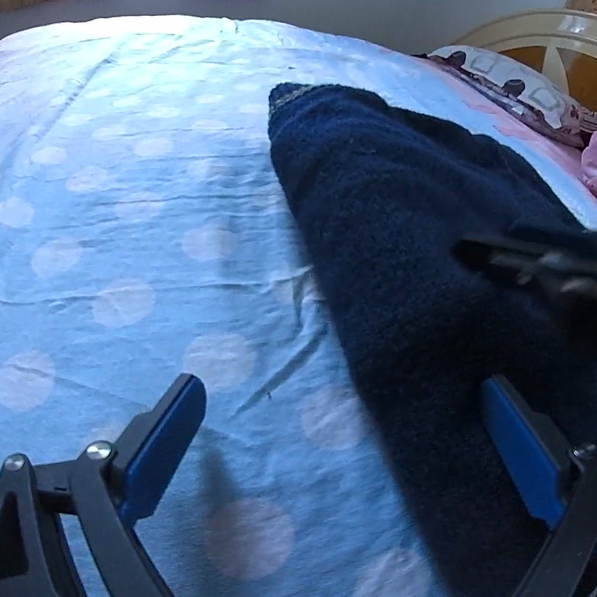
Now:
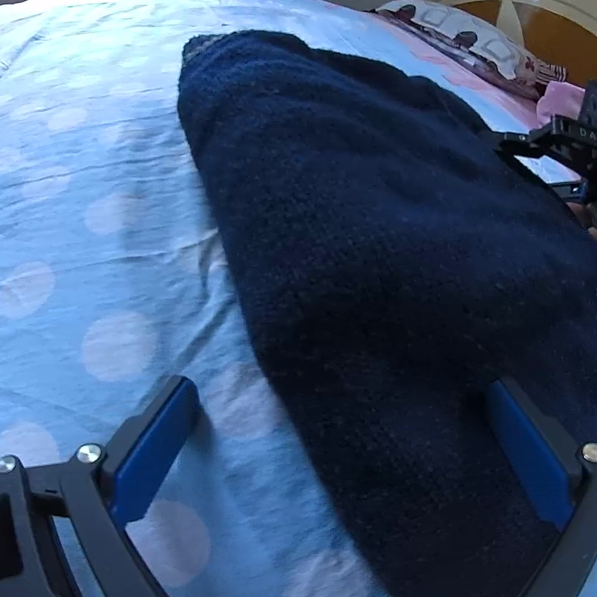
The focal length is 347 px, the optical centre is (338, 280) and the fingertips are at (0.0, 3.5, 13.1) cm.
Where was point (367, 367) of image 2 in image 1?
[455, 385]
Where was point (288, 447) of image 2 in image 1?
[370, 458]
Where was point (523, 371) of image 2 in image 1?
[568, 398]
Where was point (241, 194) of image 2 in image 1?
[348, 240]
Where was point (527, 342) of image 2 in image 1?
[575, 374]
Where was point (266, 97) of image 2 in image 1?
[365, 155]
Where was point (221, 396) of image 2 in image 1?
[313, 411]
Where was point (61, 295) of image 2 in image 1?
[161, 311]
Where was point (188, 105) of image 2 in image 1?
[285, 152]
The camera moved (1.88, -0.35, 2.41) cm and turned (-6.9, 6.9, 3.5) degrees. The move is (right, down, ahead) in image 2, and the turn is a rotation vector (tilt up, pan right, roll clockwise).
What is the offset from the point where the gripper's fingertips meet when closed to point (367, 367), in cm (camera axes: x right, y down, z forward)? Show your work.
In image 1: (455, 385)
Lens distortion: too large to triangulate
Estimated depth ≈ 10.3 cm
Right of the camera = (x - centre x) × depth / focal length = (367 - 338) × 10.3 / 347 = 0.9 cm
Down from the camera = (y - centre y) × depth / focal length = (367 - 280) × 10.3 / 347 = 2.6 cm
From the fingertips = (right, down, depth) - fingertips = (0.9, 2.6, 10.3) - (0.0, 3.5, 13.1) = (0.9, -0.9, -2.8) cm
Would closing now pinch that exact spot? maybe
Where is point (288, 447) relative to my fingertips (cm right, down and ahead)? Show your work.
In image 1: (370, 458)
Lens distortion: too large to triangulate
Estimated depth ≈ 11.4 cm
Right of the camera ≈ -1.8 cm
Down from the camera ≈ 6.0 cm
From the fingertips = (right, down, depth) - fingertips = (-1.8, 6.0, 11.4) - (0.0, 3.5, 13.1) = (-1.8, 2.5, -1.7) cm
Would closing now pinch that exact spot? no
